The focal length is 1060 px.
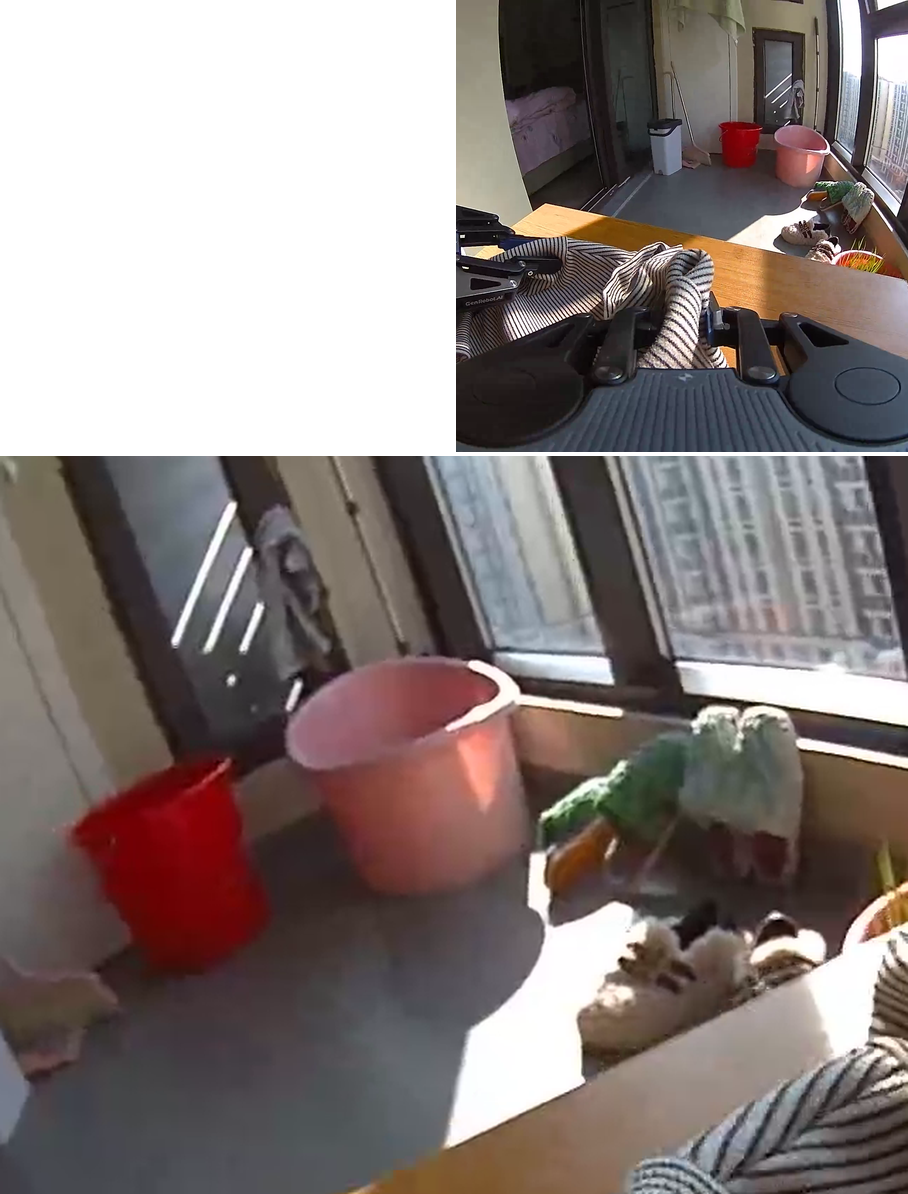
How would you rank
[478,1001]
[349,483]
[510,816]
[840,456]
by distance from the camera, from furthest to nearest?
1. [349,483]
2. [510,816]
3. [478,1001]
4. [840,456]

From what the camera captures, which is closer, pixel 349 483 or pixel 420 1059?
pixel 420 1059

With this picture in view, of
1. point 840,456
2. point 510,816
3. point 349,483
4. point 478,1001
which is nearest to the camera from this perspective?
point 840,456

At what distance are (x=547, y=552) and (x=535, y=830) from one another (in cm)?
53.9

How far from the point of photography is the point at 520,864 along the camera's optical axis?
1.824 m

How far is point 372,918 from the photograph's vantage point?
6.075 feet

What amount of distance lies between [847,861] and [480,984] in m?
0.545

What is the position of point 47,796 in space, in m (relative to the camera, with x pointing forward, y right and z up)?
(2.038, -0.823, 0.084)

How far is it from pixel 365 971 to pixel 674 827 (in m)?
0.536

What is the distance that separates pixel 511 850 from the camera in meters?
1.861

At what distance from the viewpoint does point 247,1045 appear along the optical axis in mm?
1596

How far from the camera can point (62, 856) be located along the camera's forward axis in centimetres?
206.4

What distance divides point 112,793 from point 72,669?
0.275 metres

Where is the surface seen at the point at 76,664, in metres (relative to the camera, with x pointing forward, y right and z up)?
(2.086, -0.781, 0.354)

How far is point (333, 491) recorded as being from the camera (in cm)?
221.1

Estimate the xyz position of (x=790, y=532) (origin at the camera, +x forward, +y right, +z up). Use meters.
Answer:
(1.396, 0.450, 0.424)

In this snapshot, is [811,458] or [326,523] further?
[326,523]

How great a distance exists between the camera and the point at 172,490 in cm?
211.4

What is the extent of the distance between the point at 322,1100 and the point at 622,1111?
3.858 feet

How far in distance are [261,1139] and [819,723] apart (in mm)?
931

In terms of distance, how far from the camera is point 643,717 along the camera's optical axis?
1.714 meters

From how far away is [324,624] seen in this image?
7.410 feet

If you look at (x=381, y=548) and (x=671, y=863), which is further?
(x=381, y=548)
